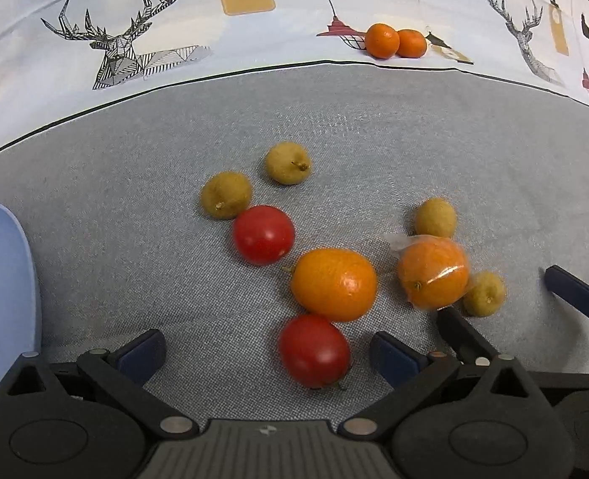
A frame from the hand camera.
Q: How far away does the spot at <35, 128> sit from the point where this was shot?
A: 20.8 cm
Q: How far back from the lens is the spot at <438, 263>?
A: 13.7 cm
Q: quick q: the spot at <435, 403> under 17 cm from the cam? True or false?
A: true
Q: Where along the depth axis is the spot at <423, 434>, counting from the camera?
A: 5.3 cm
